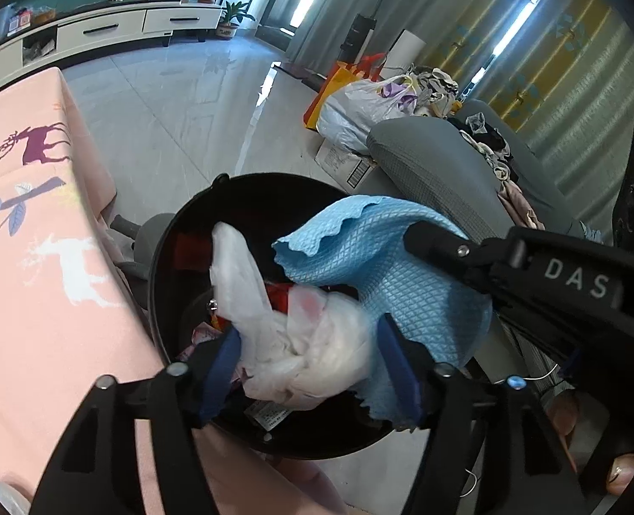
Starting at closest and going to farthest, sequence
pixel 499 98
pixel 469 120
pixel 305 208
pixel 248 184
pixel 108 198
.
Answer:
pixel 248 184 → pixel 305 208 → pixel 108 198 → pixel 469 120 → pixel 499 98

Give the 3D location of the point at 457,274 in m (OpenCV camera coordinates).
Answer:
(0.058, 0.007, 0.098)

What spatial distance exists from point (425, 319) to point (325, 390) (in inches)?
2.26

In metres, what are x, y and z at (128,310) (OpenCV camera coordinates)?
(-0.109, 0.032, 0.122)

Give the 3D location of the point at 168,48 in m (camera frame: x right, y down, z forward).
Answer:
(-1.007, -1.426, 1.140)

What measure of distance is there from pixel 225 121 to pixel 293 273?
1.039m

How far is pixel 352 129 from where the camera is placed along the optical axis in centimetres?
81.5

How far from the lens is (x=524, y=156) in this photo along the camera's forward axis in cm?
87.7

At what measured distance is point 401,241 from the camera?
0.132 meters

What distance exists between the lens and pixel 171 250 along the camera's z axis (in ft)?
0.498

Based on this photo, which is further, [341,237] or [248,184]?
[248,184]

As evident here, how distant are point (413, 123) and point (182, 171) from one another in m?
0.693

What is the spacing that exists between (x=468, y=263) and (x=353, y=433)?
0.123 m

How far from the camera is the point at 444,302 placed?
0.111 metres

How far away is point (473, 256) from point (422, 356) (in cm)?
4.2

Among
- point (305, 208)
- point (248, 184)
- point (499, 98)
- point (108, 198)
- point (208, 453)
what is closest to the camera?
point (208, 453)

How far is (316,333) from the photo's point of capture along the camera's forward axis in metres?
0.120

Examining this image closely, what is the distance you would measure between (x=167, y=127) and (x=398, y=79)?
0.894 m

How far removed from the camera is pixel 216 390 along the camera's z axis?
2.98 inches

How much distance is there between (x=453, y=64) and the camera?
1.152 m

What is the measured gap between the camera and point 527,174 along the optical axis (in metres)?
0.867

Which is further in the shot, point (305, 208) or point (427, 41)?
point (427, 41)

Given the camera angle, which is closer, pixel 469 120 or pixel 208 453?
pixel 208 453
